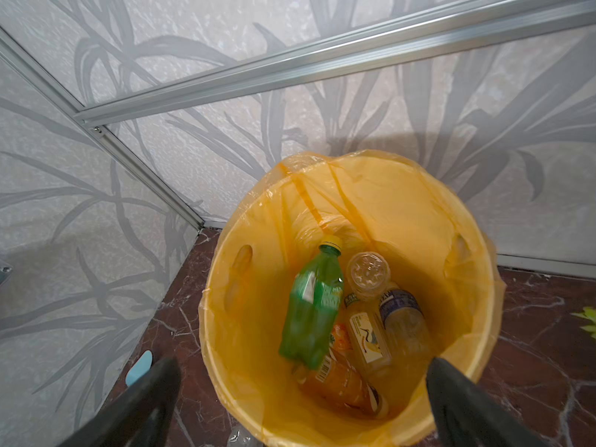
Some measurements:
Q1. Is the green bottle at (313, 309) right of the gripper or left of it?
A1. right

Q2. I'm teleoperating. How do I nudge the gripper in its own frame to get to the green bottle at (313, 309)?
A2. right by 2.1 cm; down by 14.5 cm; forward by 17.8 cm

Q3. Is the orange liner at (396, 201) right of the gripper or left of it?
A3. right

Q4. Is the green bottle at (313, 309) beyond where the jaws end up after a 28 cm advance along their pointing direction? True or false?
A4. false

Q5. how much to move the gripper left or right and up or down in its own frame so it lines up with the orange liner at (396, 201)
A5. right by 12.0 cm; down by 2.4 cm

